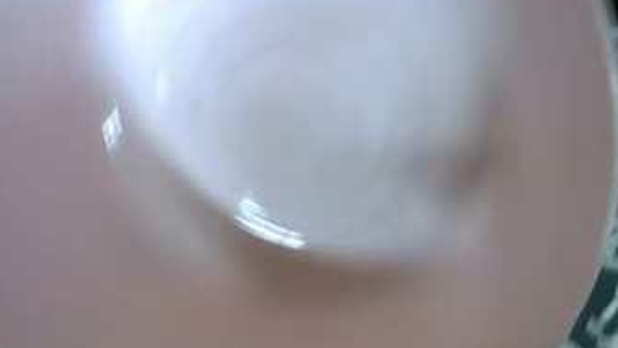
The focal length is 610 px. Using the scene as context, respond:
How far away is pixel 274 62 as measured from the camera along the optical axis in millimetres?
139

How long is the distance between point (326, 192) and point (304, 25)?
0.122ft

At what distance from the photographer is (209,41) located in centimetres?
14.2

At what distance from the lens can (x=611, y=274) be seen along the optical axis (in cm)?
12.7

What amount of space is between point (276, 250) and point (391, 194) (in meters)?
0.031

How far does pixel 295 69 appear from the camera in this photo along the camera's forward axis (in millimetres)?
138

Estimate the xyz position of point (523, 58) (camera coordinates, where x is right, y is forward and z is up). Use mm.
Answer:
(44, 121, 24)

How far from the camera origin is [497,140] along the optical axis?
12.6 cm

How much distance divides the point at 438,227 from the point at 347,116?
0.032 m

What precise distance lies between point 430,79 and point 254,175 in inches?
1.85

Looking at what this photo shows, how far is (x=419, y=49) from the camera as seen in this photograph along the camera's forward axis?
0.128 m

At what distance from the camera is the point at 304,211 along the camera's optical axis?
0.473 ft

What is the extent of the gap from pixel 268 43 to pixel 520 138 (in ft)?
0.192

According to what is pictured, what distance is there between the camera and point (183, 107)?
0.146 meters

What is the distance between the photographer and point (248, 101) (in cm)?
14.2

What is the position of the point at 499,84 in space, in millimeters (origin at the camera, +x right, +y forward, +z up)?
(40, 124, 19)

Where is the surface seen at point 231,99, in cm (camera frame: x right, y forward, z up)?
(-1.7, 14.3, 1.7)

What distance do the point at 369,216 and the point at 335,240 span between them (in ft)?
0.033
